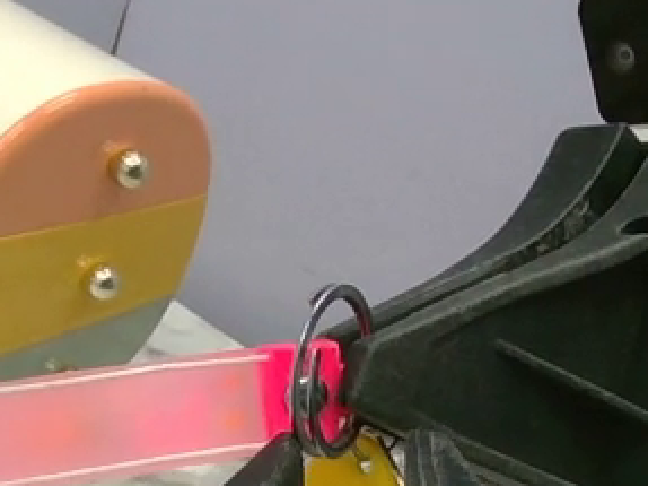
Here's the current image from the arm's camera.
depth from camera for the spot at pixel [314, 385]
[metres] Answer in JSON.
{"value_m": 0.150}
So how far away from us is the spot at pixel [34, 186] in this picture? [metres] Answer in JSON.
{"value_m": 0.473}
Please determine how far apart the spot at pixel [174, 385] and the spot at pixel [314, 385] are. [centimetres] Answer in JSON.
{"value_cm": 2.3}
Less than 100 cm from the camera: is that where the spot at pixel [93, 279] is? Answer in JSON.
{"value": true}
